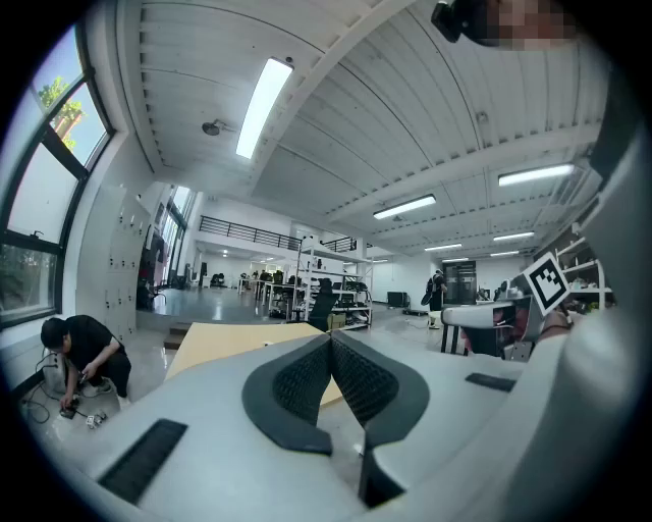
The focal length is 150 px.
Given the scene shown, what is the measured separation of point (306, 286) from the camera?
118.45 inches

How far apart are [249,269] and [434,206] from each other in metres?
5.964

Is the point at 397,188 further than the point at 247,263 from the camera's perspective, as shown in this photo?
No

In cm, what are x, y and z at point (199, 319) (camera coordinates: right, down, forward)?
(-213.2, 97.9, 200.8)

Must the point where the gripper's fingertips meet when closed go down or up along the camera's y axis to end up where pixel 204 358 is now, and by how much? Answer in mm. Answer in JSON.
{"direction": "down", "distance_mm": 392}

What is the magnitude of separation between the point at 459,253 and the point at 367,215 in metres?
4.507

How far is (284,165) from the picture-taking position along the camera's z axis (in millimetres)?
2025

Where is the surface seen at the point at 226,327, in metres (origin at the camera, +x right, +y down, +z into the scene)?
(-0.758, 0.503, 0.973)

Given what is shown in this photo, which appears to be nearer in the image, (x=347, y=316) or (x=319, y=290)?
(x=319, y=290)

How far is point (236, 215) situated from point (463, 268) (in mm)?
8518

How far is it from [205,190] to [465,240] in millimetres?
7046

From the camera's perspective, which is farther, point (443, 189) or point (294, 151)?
point (443, 189)

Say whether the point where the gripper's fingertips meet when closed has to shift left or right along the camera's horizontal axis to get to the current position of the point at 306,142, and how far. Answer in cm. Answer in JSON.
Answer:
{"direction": "left", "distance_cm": 28.1}

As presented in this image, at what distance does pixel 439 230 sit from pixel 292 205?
3.999 meters

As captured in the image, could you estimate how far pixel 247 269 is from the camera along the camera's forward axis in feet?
17.468

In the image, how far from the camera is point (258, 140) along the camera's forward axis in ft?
4.062

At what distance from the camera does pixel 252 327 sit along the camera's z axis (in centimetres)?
109.1

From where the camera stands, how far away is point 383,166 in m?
1.921

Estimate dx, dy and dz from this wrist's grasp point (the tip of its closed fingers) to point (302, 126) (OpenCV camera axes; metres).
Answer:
(-0.302, -1.550, 1.281)

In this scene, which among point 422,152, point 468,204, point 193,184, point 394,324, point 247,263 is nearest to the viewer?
point 422,152

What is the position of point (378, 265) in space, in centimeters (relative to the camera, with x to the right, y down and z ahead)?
(203.5, 21.0, 606.8)

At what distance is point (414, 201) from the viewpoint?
84.53 inches

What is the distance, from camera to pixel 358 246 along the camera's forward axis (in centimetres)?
442.8

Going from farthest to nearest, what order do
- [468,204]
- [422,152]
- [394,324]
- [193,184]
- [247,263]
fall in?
[247,263] > [394,324] > [468,204] > [193,184] > [422,152]

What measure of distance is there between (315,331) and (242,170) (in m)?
2.561

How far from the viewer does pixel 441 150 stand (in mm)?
1423

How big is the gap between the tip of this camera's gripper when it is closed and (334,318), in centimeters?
314.8
